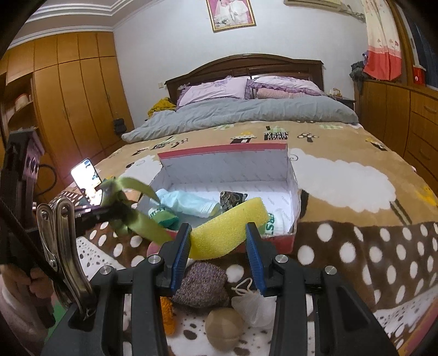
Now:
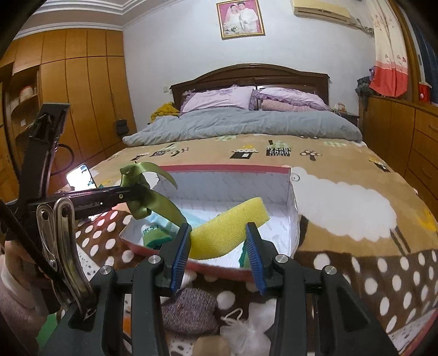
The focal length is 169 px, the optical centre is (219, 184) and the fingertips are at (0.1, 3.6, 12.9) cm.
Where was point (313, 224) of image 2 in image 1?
[313, 197]
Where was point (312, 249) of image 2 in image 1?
[315, 219]
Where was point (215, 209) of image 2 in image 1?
[218, 190]
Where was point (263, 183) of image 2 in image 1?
[263, 161]
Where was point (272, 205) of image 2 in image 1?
[273, 182]
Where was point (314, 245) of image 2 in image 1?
[316, 216]
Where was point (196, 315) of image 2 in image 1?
[207, 288]
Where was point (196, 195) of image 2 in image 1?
[199, 178]
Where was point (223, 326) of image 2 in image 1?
[234, 297]
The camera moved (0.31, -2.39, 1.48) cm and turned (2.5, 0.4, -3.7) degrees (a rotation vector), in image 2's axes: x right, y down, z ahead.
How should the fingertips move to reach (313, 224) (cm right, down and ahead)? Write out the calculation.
In image 1: (313, 197)
Lens distortion: too large to triangulate
Depth ≈ 25.9 cm
Right of the camera ≈ 16.5 cm
Down from the camera ≈ 7.0 cm
From the fingertips = (right, down, depth) - fingertips = (16.5, 7.0, 25.9) - (0.1, 3.6, 12.9) = (16.4, 3.4, 13.0) cm
If I closed now, would that point be between the fingertips? no
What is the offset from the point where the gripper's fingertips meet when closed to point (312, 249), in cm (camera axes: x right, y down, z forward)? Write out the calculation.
In image 1: (315, 219)
Lens distortion: too large to triangulate
Depth ≈ 22.0 cm
Right of the camera ≈ 14.5 cm
Down from the camera ≈ 10.1 cm
From the fingertips = (right, down, depth) - fingertips = (14.5, 10.1, 22.0) - (0.1, 3.6, 12.9) = (14.4, 6.5, 9.1) cm
If I closed now, would that point be between the fingertips? no
